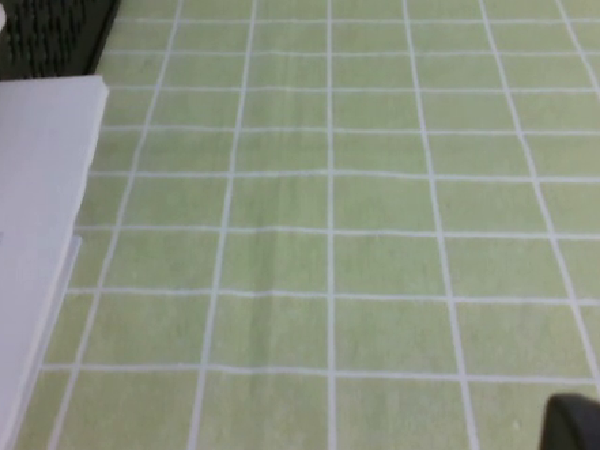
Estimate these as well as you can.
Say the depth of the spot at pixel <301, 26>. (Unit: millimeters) 484mm
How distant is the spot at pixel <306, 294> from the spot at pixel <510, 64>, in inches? 8.1in
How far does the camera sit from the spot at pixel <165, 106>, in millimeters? 421mm
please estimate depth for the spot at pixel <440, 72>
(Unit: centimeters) 44.9cm
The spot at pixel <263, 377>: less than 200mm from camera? no
